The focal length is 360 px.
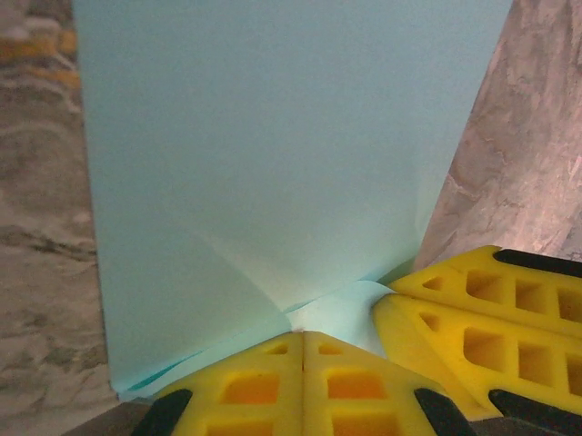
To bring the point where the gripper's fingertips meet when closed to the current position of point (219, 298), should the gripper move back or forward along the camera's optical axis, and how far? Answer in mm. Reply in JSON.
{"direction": "back", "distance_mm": 26}

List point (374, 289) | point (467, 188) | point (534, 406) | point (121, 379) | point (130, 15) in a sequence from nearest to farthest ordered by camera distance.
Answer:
point (130, 15) → point (121, 379) → point (534, 406) → point (374, 289) → point (467, 188)

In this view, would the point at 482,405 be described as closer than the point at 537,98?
Yes

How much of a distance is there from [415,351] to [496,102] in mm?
86

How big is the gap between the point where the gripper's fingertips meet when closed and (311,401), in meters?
0.03

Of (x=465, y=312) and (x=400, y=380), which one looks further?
(x=465, y=312)

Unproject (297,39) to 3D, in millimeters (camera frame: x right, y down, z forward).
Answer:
(0, -28, 55)

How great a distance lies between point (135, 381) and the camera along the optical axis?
6.1cm

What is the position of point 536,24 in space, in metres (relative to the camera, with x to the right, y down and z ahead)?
(0.078, -0.063, 0.115)

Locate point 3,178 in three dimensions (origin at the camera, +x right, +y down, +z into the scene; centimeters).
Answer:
(-3.0, -0.4, 3.7)

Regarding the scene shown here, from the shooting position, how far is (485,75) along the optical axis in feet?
0.34

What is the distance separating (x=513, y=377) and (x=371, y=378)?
42 mm

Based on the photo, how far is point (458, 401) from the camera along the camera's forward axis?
0.09 meters

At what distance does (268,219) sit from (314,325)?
0.04 m

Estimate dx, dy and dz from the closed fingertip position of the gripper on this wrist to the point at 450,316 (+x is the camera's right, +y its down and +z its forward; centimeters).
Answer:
(4.2, -0.8, 0.5)

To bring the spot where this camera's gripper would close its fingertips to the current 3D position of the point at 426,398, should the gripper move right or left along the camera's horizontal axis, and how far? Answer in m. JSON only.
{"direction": "right", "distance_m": 0.021}

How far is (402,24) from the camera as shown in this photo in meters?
0.07

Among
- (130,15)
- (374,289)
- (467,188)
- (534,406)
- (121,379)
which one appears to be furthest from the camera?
(467,188)

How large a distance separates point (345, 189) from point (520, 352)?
0.07 m

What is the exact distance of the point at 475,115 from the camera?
112 mm

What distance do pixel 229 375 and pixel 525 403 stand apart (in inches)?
2.72

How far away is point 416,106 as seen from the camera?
8.6 cm

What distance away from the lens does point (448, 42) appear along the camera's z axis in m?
0.08

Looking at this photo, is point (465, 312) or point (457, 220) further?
point (457, 220)

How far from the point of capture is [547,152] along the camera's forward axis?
0.20 metres

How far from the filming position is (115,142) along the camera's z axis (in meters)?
0.04

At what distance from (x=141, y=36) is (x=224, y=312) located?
49 mm
